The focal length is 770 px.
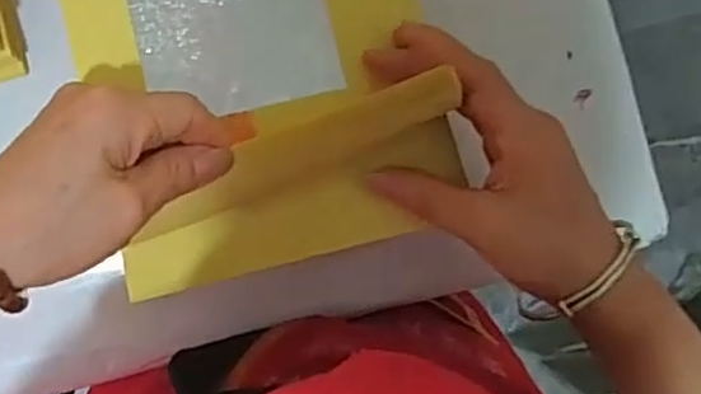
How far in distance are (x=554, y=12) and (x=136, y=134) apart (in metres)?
0.27

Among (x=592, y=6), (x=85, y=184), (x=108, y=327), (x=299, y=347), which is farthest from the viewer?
(x=592, y=6)

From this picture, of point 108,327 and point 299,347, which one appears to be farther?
point 108,327

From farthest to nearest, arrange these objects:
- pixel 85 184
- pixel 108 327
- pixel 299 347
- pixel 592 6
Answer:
pixel 592 6
pixel 108 327
pixel 299 347
pixel 85 184

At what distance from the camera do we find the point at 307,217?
1.147 ft

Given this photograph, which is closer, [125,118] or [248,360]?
[125,118]

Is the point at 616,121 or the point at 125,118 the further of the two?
the point at 616,121

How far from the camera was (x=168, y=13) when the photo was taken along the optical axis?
34.0 centimetres

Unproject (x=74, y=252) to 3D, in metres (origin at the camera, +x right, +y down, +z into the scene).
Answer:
(-0.095, 0.019, 0.260)

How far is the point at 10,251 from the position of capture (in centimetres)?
25.0

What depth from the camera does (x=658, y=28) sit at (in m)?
1.46

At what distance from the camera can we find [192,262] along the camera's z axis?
1.122ft

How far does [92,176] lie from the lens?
0.843 feet

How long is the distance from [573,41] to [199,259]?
24.3cm

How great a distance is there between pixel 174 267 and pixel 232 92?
0.271 ft

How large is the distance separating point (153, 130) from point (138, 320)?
0.16 metres

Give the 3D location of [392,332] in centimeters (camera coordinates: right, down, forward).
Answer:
(1.9, 6.8, 41.2)

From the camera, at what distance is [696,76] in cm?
148.2

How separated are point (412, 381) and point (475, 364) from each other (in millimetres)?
166

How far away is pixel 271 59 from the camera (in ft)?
1.15

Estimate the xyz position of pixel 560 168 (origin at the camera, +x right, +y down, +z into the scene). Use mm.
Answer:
(86, -13, 341)

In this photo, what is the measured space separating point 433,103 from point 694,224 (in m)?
1.21

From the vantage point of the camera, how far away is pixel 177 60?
340 millimetres
